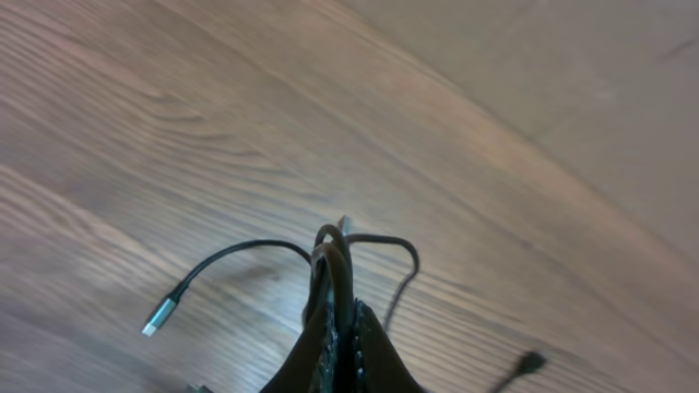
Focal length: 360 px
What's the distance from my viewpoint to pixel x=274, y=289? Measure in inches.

12.0in.

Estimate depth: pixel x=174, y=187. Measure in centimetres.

It's roughly 30.2cm from the lens.

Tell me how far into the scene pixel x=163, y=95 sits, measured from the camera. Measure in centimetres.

32.7cm from the camera.

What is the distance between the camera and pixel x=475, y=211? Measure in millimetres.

Pixel x=475, y=211 sits about 425mm away.

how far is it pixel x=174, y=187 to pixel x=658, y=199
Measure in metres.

Best guess: 0.623m.

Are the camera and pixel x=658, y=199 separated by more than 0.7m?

no

